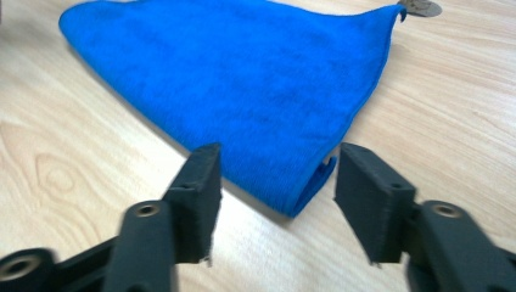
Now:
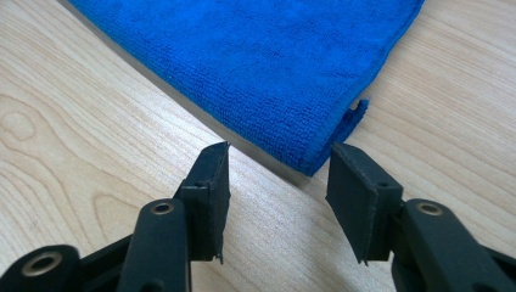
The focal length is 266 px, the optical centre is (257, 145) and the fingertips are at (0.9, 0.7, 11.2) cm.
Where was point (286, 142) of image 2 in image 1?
[272, 191]
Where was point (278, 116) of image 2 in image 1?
[265, 171]
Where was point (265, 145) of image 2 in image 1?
[257, 194]
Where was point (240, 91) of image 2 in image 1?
[237, 153]
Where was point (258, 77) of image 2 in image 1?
[251, 140]
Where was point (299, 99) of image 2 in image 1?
[282, 158]
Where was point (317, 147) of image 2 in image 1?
[295, 195]
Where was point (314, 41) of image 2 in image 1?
[296, 109]
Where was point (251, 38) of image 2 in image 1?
[246, 107]
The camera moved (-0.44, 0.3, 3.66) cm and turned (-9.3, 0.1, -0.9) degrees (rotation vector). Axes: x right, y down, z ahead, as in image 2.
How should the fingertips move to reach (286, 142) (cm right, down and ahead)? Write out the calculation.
In image 1: (272, 191)
Lens distortion: small
With the camera's turn undone = (272, 191) rotated by (9.3, -0.1, 0.9) degrees = (271, 148)
Disparity in x = 271 - 286 = -15 px
Pixels from centre = 271 - 257 = 14 px
Depth = (focal length · move right - pixels from centre · move ahead) / disparity = (266 · (-0.44) - 14 · 3.66) / (-15) = (-117.04 - 51.24) / (-15) = -168.28 / (-15) = 11.2 cm
Right of the camera = (x - centre x) · depth / focal length = (286 - 257) · 11.2 / 266 = 1.2 cm
Down from the camera = (y - centre y) · depth / focal length = (142 - 145) · 11.2 / 266 = -0.1 cm
From the fingertips = (right, down, depth) - fingertips = (1.2, -0.1, 11.2) - (0.9, 0.7, 11.2) = (0.3, -0.8, 0.0) cm
Would closing now pinch that exact spot? yes
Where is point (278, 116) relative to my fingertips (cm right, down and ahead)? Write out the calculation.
In image 1: (265, 171)
Lens distortion: small, but the shift is too small to rely on once the turn is undone
Depth ≈ 12.7 cm
Right of the camera = (x - centre x) · depth / focal length = (278 - 257) · 12.7 / 266 = 1.0 cm
Down from the camera = (y - centre y) · depth / focal length = (116 - 145) · 12.7 / 266 = -1.4 cm
From the fingertips = (right, down, depth) - fingertips = (1.0, -1.4, 12.7) - (0.9, 0.7, 11.2) = (0.1, -2.1, 1.5) cm
Would closing now pinch that exact spot? no
